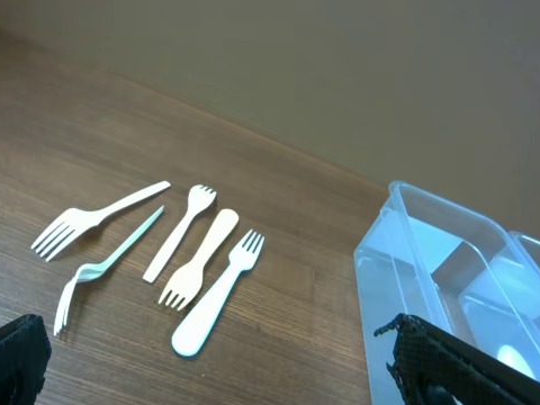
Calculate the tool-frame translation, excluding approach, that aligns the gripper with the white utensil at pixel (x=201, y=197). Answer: Move the gripper 24 millimetres left and 103 millimetres down.
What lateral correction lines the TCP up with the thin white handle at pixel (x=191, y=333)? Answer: Best guess: 24 millimetres left.
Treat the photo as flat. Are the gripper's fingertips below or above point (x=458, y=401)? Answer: In the photo, the gripper's fingertips are above point (x=458, y=401).
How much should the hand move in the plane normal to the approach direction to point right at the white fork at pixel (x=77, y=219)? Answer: In the gripper's own frame, pointing the fingers straight at the white fork at pixel (x=77, y=219) calls for a shift of 126 millimetres left and 79 millimetres down.
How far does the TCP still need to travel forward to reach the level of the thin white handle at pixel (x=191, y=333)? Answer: 135 millimetres from the fingertips.
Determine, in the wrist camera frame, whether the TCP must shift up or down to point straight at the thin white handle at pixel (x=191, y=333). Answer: Looks like down.
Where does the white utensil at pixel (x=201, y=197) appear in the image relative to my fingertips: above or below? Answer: The white utensil at pixel (x=201, y=197) appears above the fingertips in the image.
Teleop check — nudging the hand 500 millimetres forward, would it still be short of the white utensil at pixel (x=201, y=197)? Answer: No.
